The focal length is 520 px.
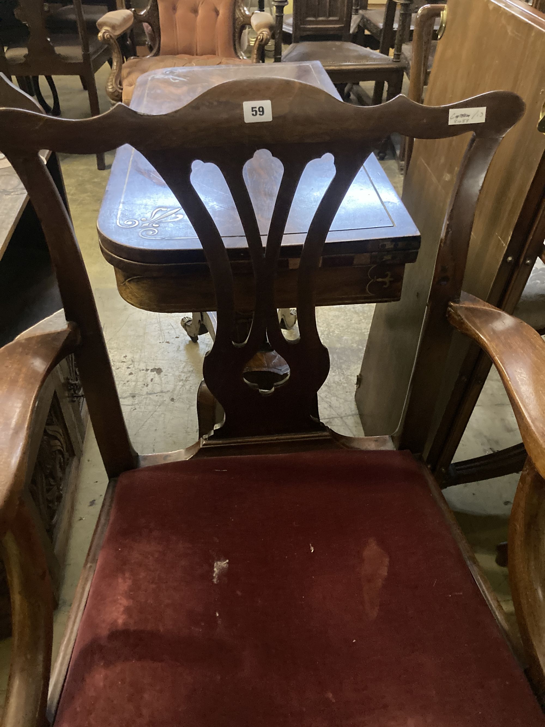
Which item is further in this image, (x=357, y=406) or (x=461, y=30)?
(x=357, y=406)

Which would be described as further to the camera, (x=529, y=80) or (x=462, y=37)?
(x=462, y=37)

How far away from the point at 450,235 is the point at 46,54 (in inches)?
115

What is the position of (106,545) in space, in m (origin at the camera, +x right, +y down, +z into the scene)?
(-0.23, 0.25, 0.72)

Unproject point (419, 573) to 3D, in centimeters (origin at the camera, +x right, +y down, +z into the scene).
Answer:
(20, 28, 69)

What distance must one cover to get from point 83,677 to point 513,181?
91cm

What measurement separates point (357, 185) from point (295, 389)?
1.47 feet

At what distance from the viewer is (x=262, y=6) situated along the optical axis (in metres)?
4.19

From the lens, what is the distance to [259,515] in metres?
0.76

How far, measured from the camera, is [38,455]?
110 cm

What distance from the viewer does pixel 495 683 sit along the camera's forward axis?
23.5 inches

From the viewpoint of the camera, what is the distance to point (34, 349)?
626 mm

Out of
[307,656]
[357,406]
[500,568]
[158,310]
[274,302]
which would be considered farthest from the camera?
[357,406]

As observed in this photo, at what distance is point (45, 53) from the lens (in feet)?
9.02

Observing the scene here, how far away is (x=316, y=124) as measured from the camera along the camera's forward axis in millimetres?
587

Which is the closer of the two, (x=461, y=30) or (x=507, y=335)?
(x=507, y=335)

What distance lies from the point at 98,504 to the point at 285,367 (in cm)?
70

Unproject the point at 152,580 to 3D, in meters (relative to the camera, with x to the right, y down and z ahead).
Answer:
(-0.16, 0.29, 0.68)

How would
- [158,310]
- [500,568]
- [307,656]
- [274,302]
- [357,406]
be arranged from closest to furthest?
[307,656] → [274,302] → [158,310] → [500,568] → [357,406]

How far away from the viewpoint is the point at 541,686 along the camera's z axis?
0.59 metres

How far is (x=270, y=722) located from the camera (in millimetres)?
567

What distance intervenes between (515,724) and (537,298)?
32.3 inches

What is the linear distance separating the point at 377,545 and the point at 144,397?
112 cm
